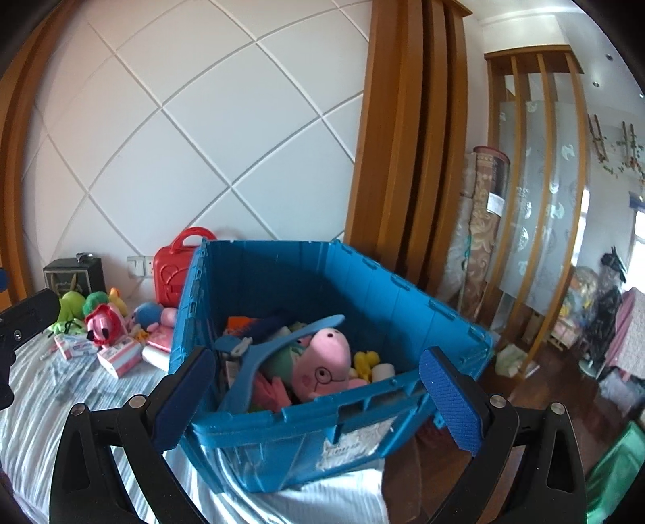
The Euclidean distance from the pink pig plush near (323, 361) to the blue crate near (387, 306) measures 24.0 centimeters.
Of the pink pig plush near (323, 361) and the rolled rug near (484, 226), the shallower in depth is the pink pig plush.
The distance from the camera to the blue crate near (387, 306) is 50.1 centimeters.
